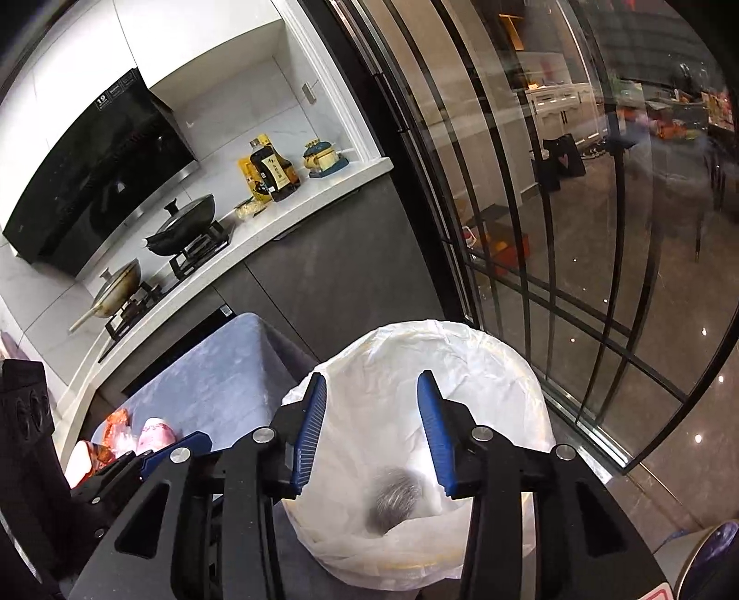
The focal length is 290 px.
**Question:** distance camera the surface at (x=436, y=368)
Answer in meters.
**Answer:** 0.332 meters.

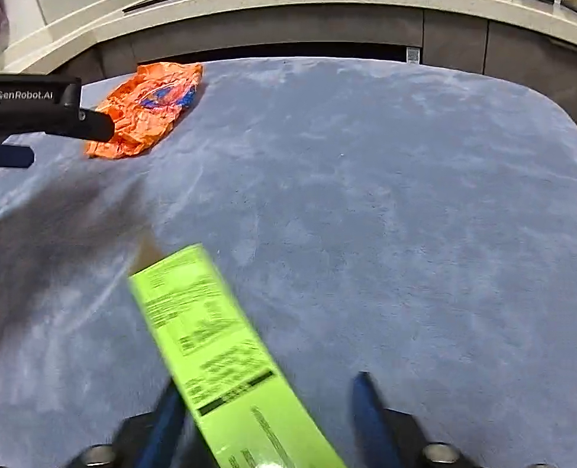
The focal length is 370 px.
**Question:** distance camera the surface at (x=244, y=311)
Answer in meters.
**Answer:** 0.158 meters.

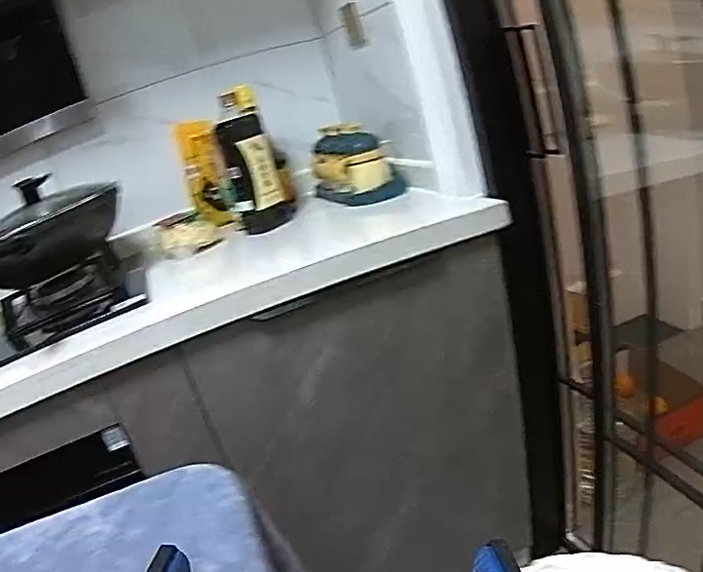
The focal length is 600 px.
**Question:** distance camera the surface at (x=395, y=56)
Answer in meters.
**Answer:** 1.019 meters.

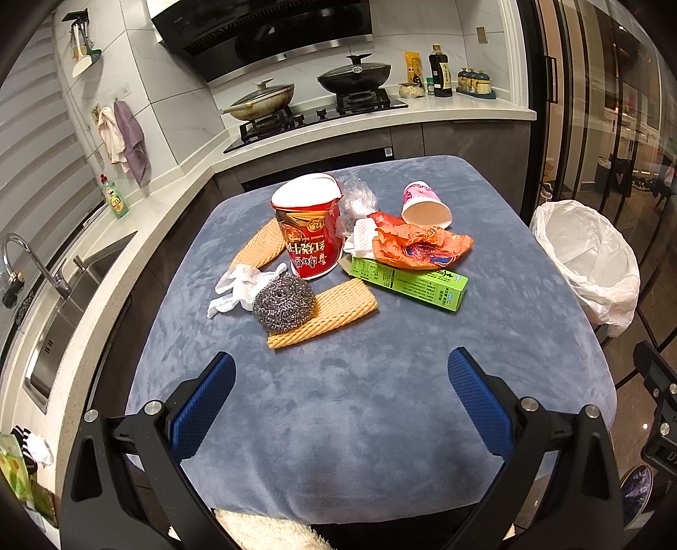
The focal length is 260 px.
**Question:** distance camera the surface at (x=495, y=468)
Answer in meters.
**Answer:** 0.156 meters.

